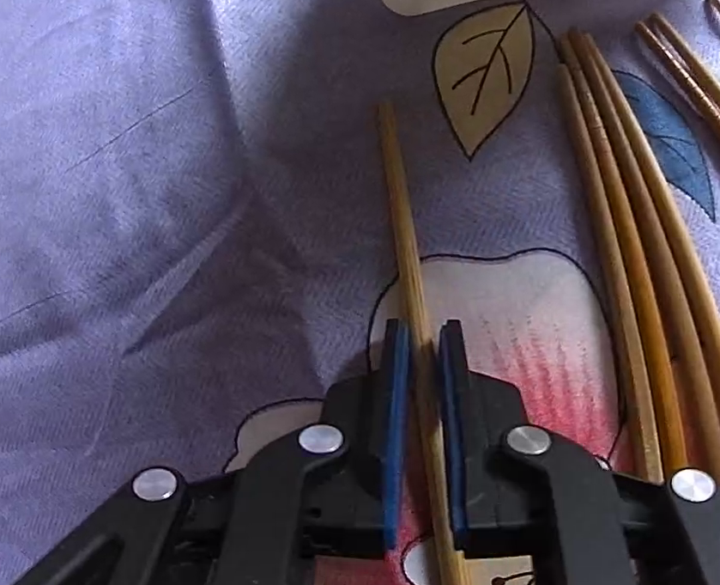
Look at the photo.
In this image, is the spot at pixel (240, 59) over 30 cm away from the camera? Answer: No
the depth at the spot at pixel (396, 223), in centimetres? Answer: Depth: 13.3 cm.
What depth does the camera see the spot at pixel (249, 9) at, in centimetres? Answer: The depth is 14.5 cm.
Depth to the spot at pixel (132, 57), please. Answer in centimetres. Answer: Somewhere near 14.8 cm.
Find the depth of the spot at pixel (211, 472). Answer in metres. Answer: Somewhere near 0.132 m.
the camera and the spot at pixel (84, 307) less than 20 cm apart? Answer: Yes
